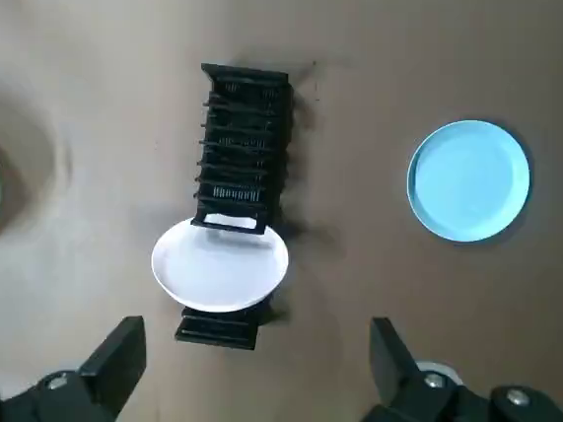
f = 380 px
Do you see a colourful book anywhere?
No
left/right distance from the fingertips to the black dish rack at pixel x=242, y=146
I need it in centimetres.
left 5.1
